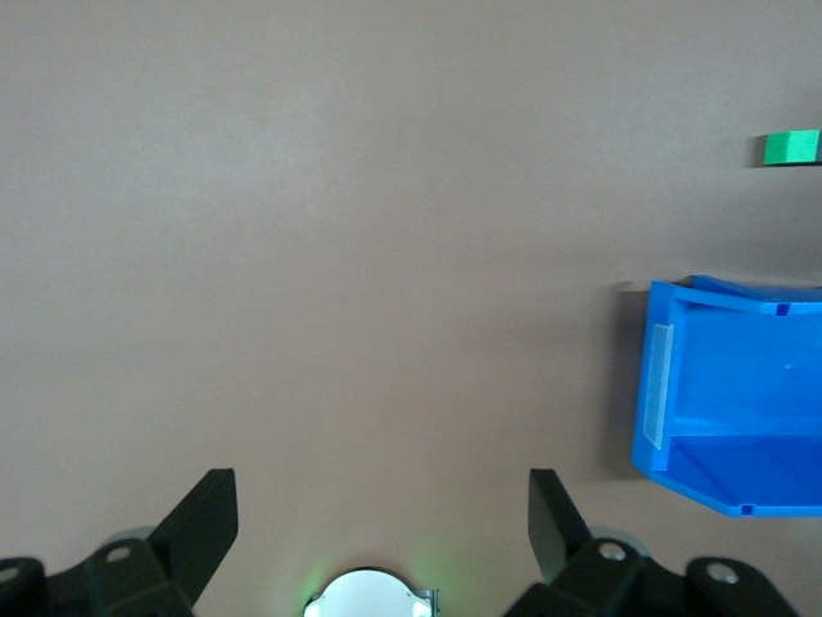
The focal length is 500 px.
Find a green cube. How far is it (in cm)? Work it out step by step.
Pixel: (791, 147)
Endpoints: (791, 131), (792, 164)
Apparent size = sqrt((792 - 791)^2 + (164 - 131)^2) = 33 px
Real size: about 3.5 cm
Distance from the camera = focal length * real size / apparent size = 500 * 3.5 / 33 = 53.0 cm
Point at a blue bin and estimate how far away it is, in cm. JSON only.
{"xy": [728, 414], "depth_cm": 65.6}
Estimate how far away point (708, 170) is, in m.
0.593
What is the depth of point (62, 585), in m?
0.103
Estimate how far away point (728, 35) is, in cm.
55.7
